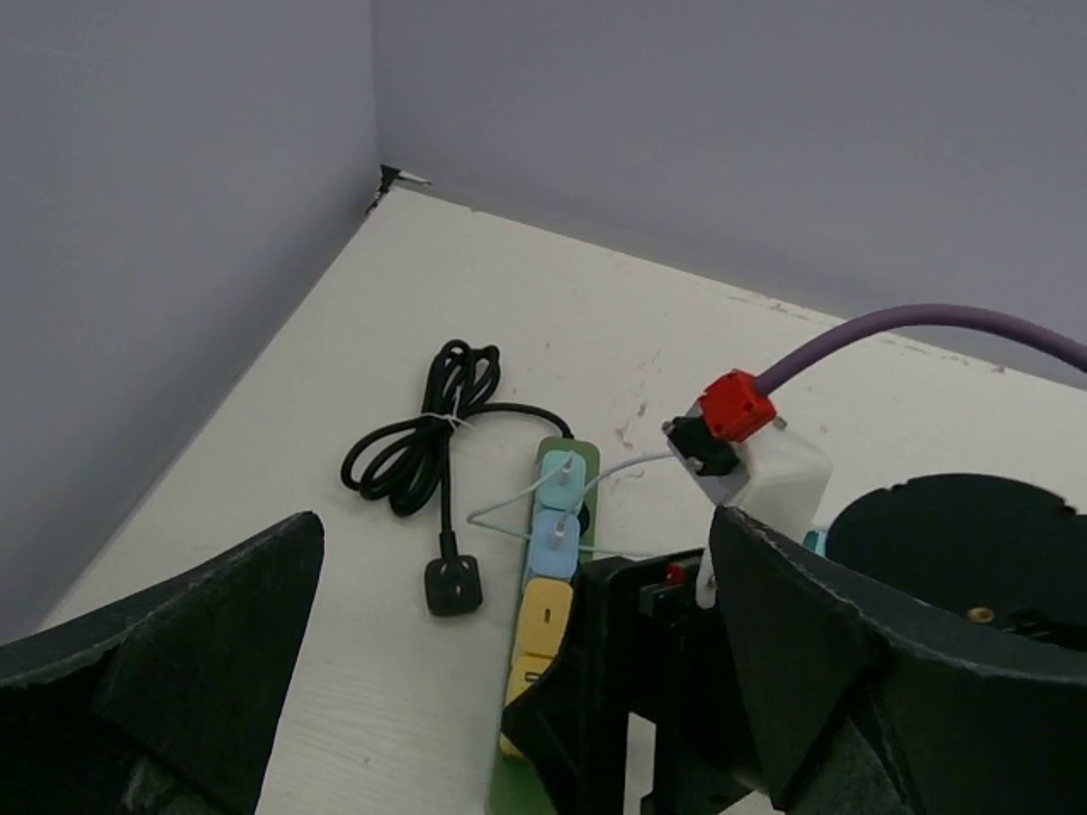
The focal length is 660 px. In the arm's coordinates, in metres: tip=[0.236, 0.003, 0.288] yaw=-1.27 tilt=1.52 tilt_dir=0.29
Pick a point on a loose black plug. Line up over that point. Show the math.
Loose black plug: at (452, 586)
Spot straight below the gripper: (468, 772)
Error right in the picture ≈ -0.018 m
Error up in the picture ≈ 0.099 m
Picture right, in the arm's axes = (cos(yaw), sin(yaw)) = (cos(-1.27), sin(-1.27)) = (0.296, -0.955)
Picture up, in the arm's axes = (-sin(yaw), cos(yaw)) = (0.955, 0.296)
Move = error right × picture right + error up × picture up = -0.018 × (0.296, -0.955) + 0.099 × (0.955, 0.296) = (0.089, 0.046) m
Target = tip + move = (0.236, 0.003) + (0.089, 0.046) = (0.325, 0.049) m
Length of the move = √(0.089² + 0.046²) = 0.100 m
Lined up before the move (within 0.02 m)? 0.100 ≥ 0.02, so no
